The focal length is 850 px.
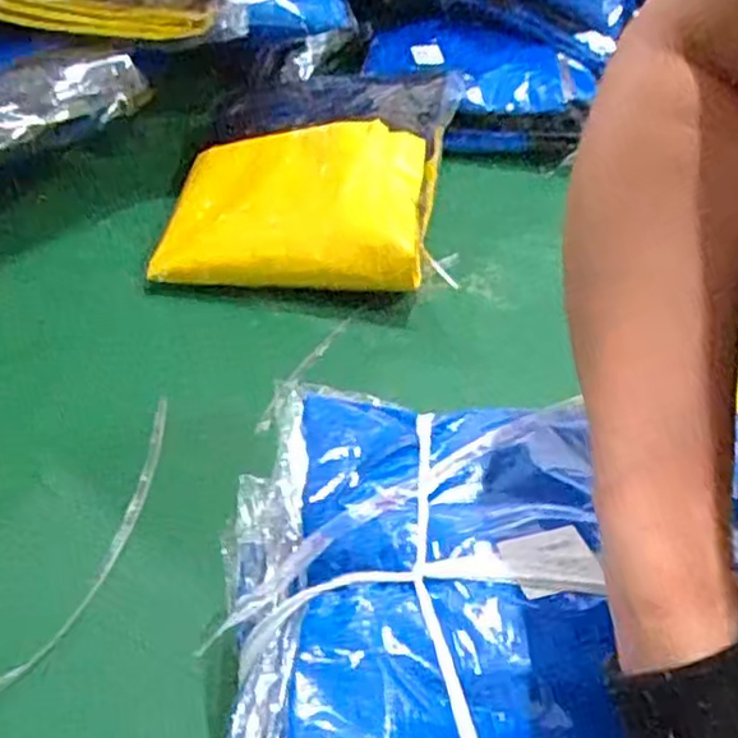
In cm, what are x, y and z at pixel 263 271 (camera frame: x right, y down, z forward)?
(-9.4, -8.6, 76.5)

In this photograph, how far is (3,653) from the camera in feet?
1.71

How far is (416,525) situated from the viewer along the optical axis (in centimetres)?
37.7

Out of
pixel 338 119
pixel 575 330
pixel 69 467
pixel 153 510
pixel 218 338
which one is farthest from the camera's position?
pixel 338 119

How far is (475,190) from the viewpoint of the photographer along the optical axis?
3.041 ft

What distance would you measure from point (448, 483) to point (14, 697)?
0.30m

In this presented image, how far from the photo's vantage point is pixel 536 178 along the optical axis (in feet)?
3.09

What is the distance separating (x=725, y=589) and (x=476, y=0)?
892 millimetres

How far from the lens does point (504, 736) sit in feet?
1.03

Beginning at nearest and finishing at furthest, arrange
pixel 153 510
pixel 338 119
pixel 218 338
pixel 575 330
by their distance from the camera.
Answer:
pixel 575 330 → pixel 153 510 → pixel 218 338 → pixel 338 119

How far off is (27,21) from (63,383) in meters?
0.34

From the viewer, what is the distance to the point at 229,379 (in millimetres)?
703

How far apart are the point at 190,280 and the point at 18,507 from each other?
0.26 m

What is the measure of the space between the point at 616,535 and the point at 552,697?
0.09 meters

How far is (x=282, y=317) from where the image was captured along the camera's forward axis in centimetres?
75.8

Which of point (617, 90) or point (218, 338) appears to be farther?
point (218, 338)

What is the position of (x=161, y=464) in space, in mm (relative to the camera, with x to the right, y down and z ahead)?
(-153, 70, 621)

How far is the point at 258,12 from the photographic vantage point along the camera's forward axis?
87.6cm

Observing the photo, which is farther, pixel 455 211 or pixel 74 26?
pixel 455 211

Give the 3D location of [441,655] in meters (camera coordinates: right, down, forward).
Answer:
(0.028, 0.113, 0.332)

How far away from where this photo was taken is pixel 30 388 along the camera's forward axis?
2.266 ft

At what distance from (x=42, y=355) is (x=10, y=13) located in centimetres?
31.5

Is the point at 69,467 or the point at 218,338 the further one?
the point at 218,338
